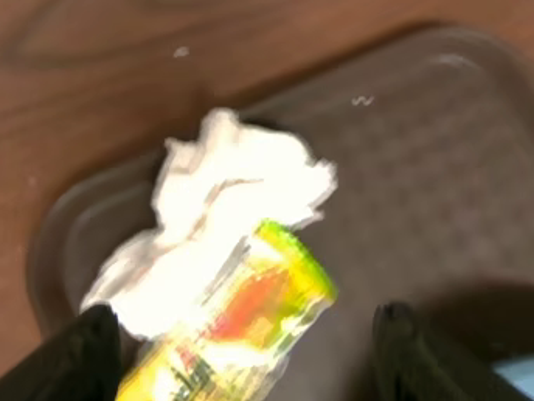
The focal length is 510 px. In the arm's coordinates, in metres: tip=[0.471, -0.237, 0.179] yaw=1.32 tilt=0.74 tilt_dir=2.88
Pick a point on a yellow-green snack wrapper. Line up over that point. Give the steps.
Yellow-green snack wrapper: at (205, 373)
Going straight down, the gripper lands at: (236, 310)
Error right in the image ~ -0.014 m
Error up in the image ~ -0.030 m
Image right, in the arm's axes = (cos(yaw), sin(yaw)) = (cos(1.32), sin(1.32)) = (0.248, 0.969)
Image up, in the arm's axes = (-sin(yaw), cos(yaw)) = (-0.969, 0.248)
Move = error right * image right + error up * image up = -0.014 * (0.248, 0.969) + (-0.030) * (-0.969, 0.248) = (0.026, -0.021) m
Target = tip + move = (0.471, -0.237) + (0.026, -0.021) = (0.497, -0.258) m
Length of the move = sqrt(0.026**2 + (-0.021)**2) = 0.033 m
Lined up already (within 0.02 m)? 0.033 >= 0.02, so no
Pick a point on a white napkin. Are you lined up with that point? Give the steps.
White napkin: at (244, 177)
Going straight down, the gripper lands at: (236, 310)
Error right in the image ~ 0.004 m
Error up in the image ~ 0.063 m
Image right, in the arm's axes = (cos(yaw), sin(yaw)) = (cos(1.32), sin(1.32)) = (0.248, 0.969)
Image up, in the arm's axes = (-sin(yaw), cos(yaw)) = (-0.969, 0.248)
Move = error right * image right + error up * image up = 0.004 * (0.248, 0.969) + 0.063 * (-0.969, 0.248) = (-0.060, 0.019) m
Target = tip + move = (0.471, -0.237) + (-0.060, 0.019) = (0.411, -0.218) m
Length of the move = sqrt((-0.060)**2 + 0.019**2) = 0.063 m
Lined up (within 0.02 m)? 0.063 >= 0.02, so no
